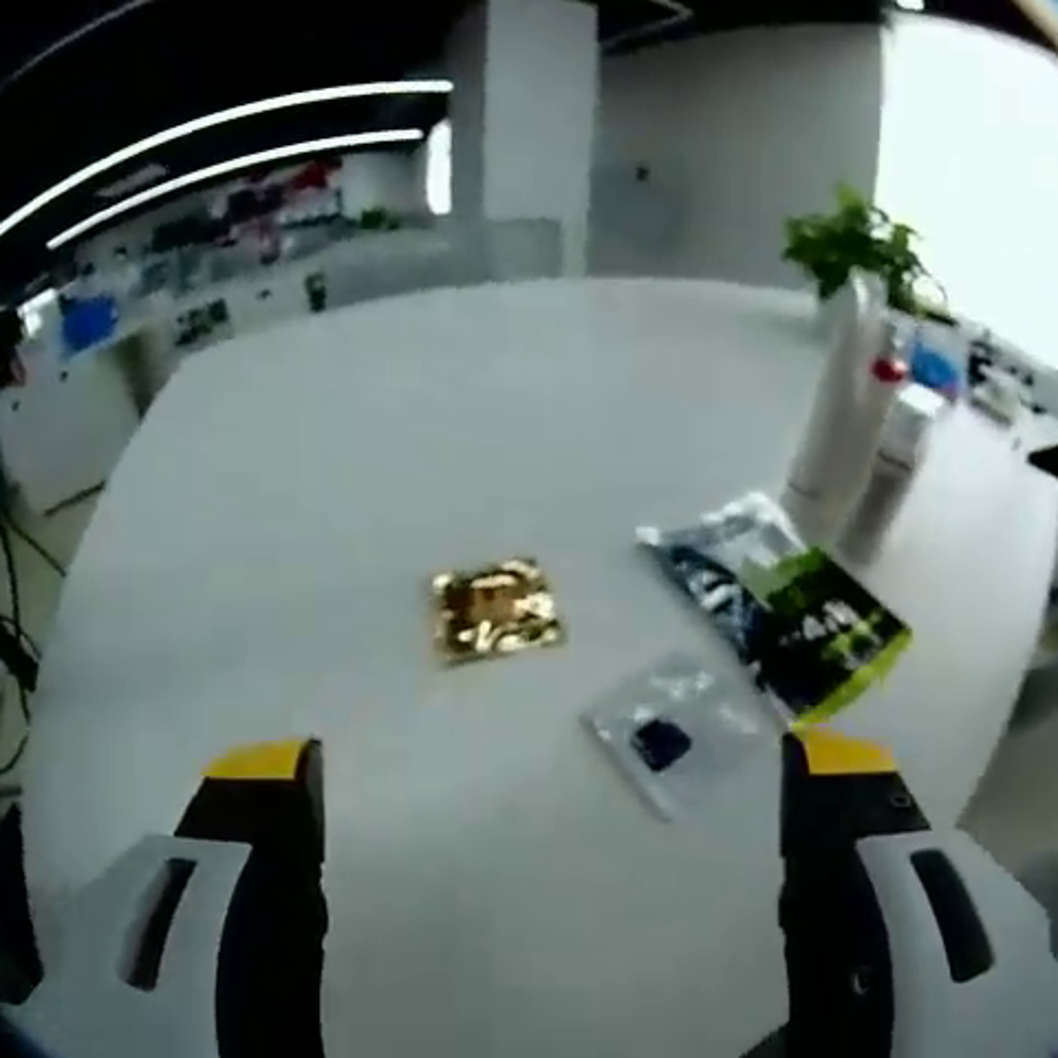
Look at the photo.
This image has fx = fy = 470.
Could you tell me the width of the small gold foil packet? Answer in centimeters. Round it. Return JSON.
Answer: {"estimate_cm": 6}
